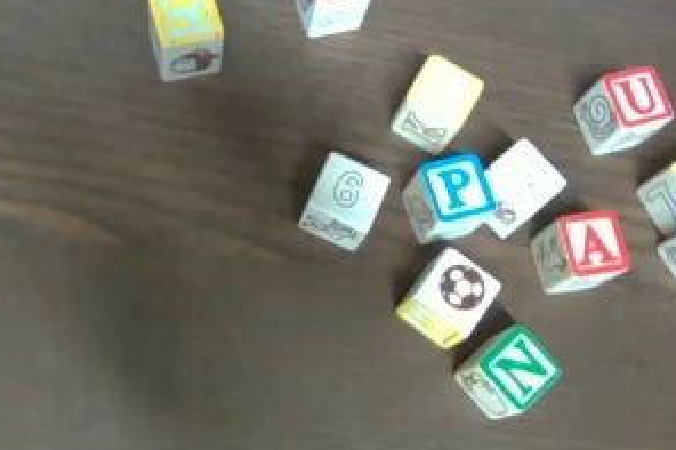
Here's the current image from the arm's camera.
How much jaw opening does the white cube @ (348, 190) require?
In reality, the white cube @ (348, 190) is 1.2 inches wide.

